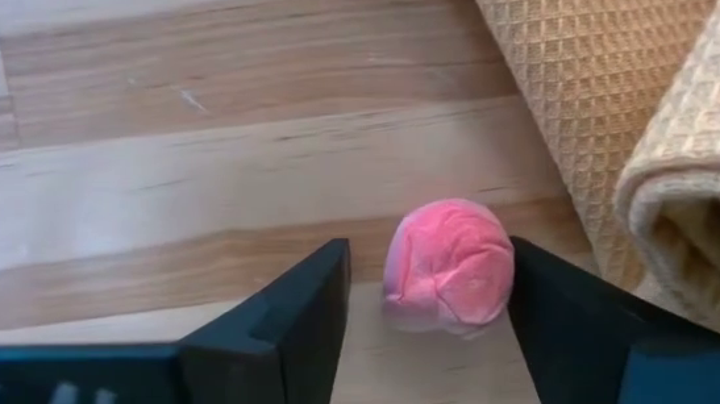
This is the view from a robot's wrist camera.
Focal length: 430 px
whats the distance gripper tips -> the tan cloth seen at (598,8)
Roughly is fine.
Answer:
68 millimeters
